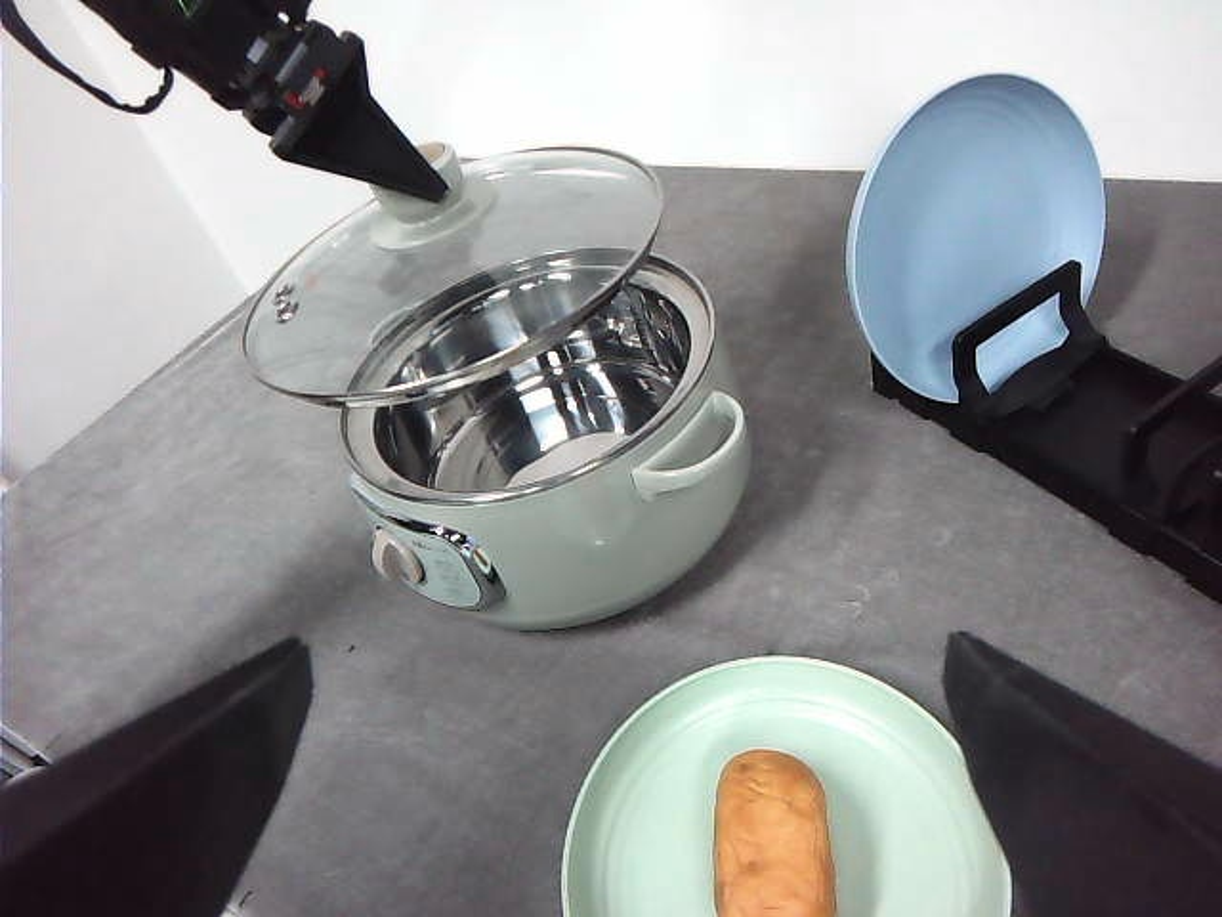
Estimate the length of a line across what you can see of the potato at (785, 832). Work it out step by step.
True size ≈ 4.9 cm
Opposite edges: (715, 832), (827, 832)
Size in the image = 827 - 715 = 112 px
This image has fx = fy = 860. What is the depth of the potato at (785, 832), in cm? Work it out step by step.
Depth = focal length * true size / size in the image = 860 * 4.9 / 112 = 37.6 cm
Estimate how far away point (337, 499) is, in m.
0.69
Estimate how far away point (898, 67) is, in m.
0.77
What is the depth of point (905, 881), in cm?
38.8
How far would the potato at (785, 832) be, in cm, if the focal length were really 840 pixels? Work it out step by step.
Depth = focal length * true size / size in the image = 840 * 4.9 / 112 = 36.8 cm
